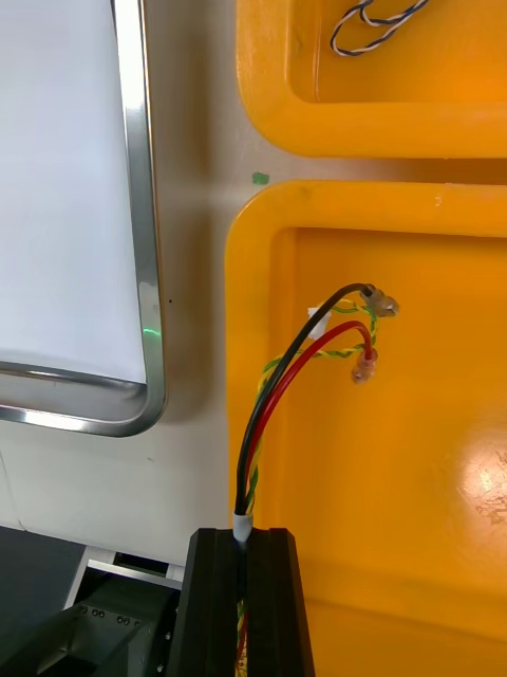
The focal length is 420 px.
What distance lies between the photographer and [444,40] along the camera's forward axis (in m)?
0.16

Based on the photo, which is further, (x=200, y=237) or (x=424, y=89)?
(x=200, y=237)

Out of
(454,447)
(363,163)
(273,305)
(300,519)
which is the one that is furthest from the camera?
(300,519)

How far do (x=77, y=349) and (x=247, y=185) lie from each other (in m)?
0.14

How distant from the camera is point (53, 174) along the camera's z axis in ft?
0.71

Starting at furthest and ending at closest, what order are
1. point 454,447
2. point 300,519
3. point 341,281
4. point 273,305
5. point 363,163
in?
1. point 300,519
2. point 454,447
3. point 341,281
4. point 363,163
5. point 273,305

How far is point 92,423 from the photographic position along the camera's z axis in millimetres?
237

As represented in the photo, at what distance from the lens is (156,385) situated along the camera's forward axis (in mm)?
218

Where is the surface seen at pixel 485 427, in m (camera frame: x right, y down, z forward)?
(0.129, 0.048, 0.221)

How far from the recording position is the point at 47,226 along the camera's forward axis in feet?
0.75

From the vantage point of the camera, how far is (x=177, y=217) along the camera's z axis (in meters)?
0.21

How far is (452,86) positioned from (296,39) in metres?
0.08

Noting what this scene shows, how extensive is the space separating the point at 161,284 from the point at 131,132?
0.214 ft

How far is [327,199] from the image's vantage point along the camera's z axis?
0.438 feet

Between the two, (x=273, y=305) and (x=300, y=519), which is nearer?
(x=273, y=305)

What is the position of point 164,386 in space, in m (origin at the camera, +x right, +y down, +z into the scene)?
(-0.042, 0.025, 0.218)

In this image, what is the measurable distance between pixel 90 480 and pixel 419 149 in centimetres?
29.4

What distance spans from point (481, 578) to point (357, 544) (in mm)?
77

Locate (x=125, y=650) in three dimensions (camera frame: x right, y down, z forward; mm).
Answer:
(-132, 346, 457)

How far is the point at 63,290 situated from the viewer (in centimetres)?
24.2

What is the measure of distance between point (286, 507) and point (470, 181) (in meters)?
0.21

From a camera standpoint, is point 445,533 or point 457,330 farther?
point 445,533

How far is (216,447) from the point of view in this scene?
0.879 feet
